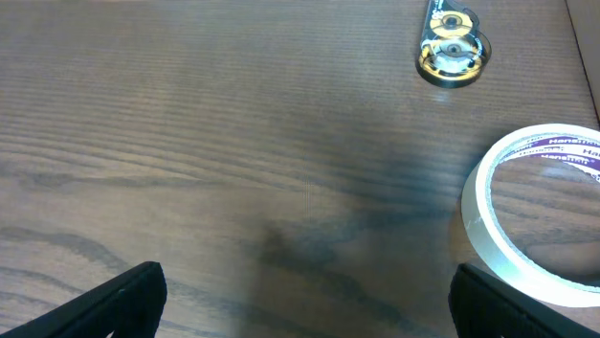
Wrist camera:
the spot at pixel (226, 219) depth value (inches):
8
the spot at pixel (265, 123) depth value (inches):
9
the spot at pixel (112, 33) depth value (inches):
12
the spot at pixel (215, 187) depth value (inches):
8
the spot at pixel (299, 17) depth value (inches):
10
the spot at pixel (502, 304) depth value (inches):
3
